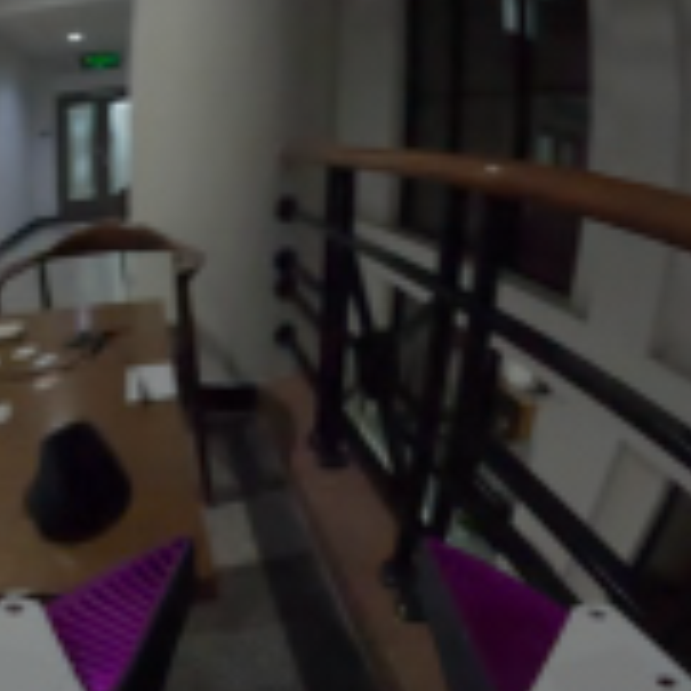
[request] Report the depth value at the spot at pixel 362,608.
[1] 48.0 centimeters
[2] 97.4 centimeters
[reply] 2
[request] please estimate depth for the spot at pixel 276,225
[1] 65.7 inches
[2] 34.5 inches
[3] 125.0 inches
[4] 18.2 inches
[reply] 1
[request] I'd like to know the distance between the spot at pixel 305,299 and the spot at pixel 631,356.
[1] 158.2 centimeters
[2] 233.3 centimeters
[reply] 2
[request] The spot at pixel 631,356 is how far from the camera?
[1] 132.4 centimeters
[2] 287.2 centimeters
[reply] 2
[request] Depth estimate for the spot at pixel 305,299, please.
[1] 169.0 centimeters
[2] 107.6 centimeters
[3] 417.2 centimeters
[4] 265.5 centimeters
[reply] 1
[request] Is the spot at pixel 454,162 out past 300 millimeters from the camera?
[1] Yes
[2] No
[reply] 1
